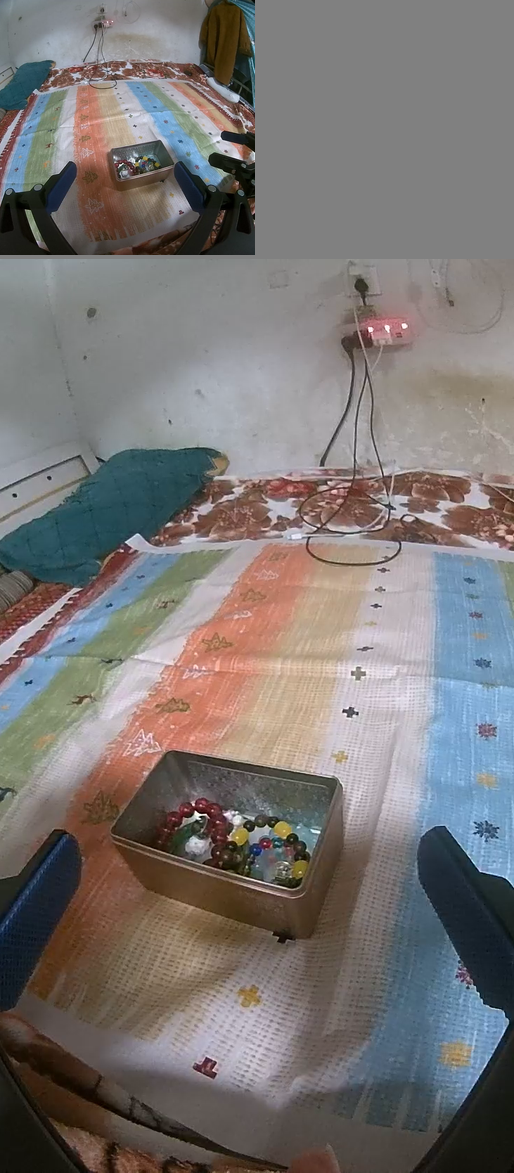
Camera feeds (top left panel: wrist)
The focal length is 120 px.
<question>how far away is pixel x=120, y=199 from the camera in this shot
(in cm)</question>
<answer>25.9 cm</answer>
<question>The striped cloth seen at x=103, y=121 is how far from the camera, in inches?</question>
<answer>18.9 in</answer>
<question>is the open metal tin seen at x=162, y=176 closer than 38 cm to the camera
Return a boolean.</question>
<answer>True</answer>
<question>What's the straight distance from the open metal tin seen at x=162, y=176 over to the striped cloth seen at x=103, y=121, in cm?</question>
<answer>30.9 cm</answer>
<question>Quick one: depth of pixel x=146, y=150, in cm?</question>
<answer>34.6 cm</answer>
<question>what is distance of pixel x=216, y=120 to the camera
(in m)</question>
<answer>0.549 m</answer>
